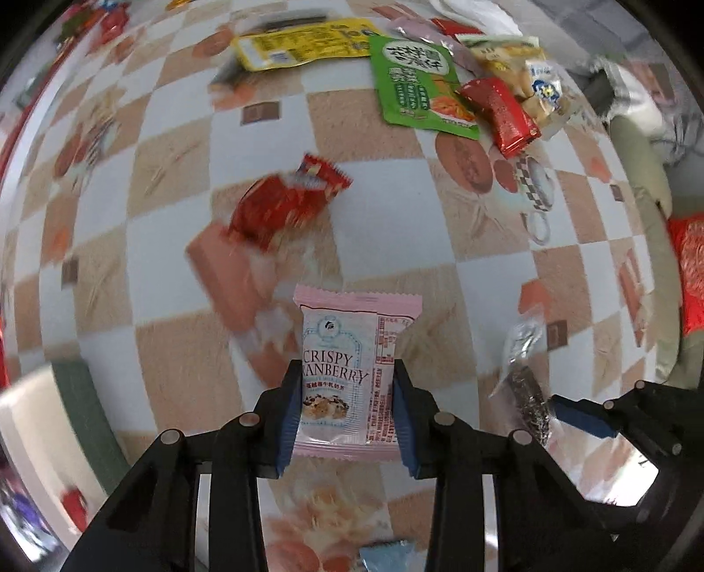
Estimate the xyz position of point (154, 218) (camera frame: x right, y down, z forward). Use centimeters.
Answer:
(-11.0, -4.7, 12.3)

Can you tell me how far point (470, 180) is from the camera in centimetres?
14.2

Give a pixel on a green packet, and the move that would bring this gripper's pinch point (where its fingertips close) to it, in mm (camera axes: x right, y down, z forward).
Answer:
[418, 83], offset (51, -186, 10)

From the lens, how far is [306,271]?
129 millimetres

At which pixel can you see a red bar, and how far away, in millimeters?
(502, 115), 130 millimeters

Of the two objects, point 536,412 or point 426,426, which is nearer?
point 426,426

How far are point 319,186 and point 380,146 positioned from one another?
0.06 m

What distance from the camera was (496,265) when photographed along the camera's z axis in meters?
0.14

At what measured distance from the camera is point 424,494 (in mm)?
126

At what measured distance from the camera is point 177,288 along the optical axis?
123 millimetres

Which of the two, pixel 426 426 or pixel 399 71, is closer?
pixel 426 426

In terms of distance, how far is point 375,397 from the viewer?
10.4cm

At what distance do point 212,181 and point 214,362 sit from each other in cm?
9.8

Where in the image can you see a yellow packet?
(304, 44)

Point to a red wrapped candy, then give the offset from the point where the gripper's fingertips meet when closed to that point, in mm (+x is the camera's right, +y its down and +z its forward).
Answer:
(286, 203), offset (-24, -74, -27)

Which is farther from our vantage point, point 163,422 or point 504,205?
point 504,205

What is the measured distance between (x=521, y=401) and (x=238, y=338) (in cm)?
16.7

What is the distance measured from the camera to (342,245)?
132mm

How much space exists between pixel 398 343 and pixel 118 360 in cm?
16.2

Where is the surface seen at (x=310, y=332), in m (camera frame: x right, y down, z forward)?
(-0.014, 0.013, 0.106)

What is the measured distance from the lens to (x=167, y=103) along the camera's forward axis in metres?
0.13
